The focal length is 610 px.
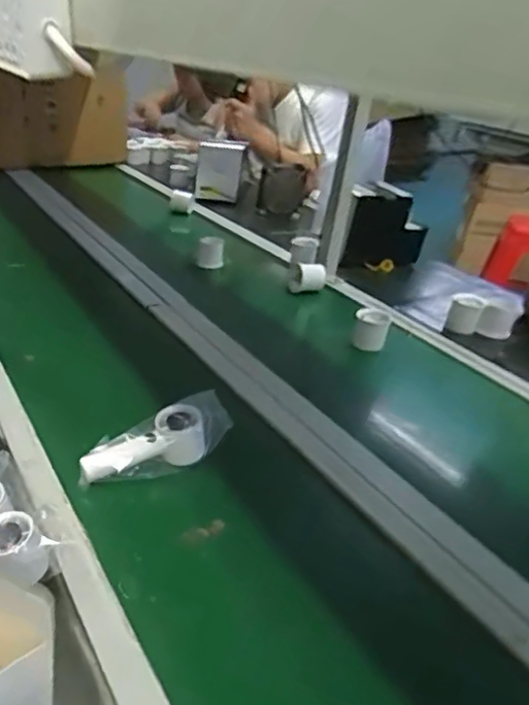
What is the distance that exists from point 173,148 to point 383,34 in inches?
87.00

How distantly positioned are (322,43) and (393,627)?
529mm

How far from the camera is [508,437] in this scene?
1024mm

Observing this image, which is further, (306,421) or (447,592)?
(306,421)

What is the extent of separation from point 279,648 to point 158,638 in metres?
0.118

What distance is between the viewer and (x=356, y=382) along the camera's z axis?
1.158 metres

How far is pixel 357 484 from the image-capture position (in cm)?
78.1

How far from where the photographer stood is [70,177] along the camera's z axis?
7.332 ft

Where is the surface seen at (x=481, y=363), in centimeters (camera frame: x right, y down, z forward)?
(34.0, 3.7, 112.9)

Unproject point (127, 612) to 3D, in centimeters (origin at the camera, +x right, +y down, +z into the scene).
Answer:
(-13.0, 25.0, 53.2)

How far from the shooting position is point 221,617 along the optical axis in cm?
57.0

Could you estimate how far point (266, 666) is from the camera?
0.541 metres

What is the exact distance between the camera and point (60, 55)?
15.62 inches

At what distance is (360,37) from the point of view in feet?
0.736

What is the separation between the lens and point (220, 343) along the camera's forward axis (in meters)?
1.079

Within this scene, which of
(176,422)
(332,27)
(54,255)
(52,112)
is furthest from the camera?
(52,112)

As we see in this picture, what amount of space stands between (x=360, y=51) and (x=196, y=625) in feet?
1.621

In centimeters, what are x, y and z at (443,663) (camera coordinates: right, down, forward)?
(16.2, 29.3, 56.8)

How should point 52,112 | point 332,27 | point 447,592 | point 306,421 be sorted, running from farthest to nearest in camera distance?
1. point 52,112
2. point 306,421
3. point 447,592
4. point 332,27

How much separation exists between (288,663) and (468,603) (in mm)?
195

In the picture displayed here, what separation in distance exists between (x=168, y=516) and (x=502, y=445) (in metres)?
0.578

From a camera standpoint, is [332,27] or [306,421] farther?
[306,421]

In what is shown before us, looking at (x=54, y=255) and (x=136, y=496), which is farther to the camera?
(x=54, y=255)
